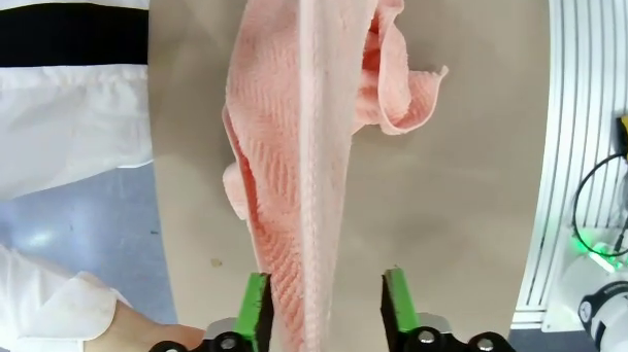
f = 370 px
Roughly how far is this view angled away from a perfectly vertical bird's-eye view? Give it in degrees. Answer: 17°
